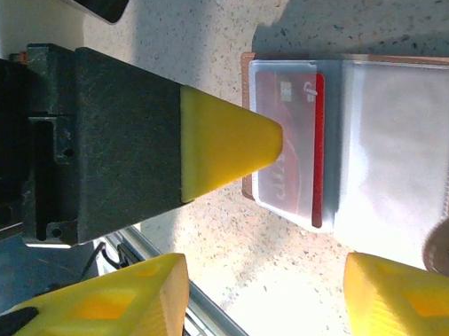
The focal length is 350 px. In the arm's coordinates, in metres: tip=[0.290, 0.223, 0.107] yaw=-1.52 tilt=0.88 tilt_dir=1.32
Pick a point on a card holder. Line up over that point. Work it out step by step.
Card holder: pixel (392, 148)
Spot straight below the gripper: (419, 192)
Error right in the image ~ -0.014 m
Error up in the image ~ 0.017 m
Image right, in the arm's axes = (cos(yaw), sin(yaw)) = (cos(-1.52), sin(-1.52)) = (0.051, -0.999)
Image up, in the arm's axes = (-sin(yaw), cos(yaw)) = (0.999, 0.051)
Move = error right * image right + error up * image up = -0.014 * (0.051, -0.999) + 0.017 * (0.999, 0.051) = (0.016, 0.015) m
Target = tip + move = (0.290, 0.223) + (0.016, 0.015) = (0.306, 0.238) m
Distance to move = sqrt(0.016**2 + 0.015**2) = 0.022 m
Lined up already (within 0.02 m)? 0.022 >= 0.02, so no
